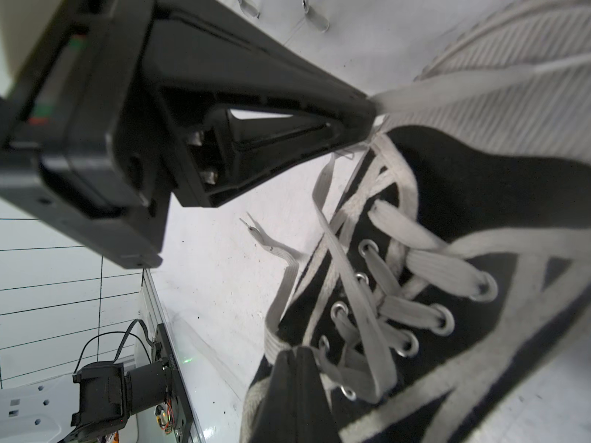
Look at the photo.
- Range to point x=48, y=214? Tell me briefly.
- Measured from the camera, point x=48, y=214 is 5.1cm away.
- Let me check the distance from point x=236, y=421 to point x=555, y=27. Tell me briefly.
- The Euclidean distance from point x=236, y=421 to point x=555, y=27 measures 34.6cm.
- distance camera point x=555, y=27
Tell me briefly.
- In this image, the depth of point x=555, y=27 is roughly 6.8cm.
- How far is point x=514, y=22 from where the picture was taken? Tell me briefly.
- Point x=514, y=22 has a depth from the camera of 7.4cm.
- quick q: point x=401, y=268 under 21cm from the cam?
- yes
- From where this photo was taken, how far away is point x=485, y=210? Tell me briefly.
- The estimated depth of point x=485, y=210 from the camera is 7.6cm.
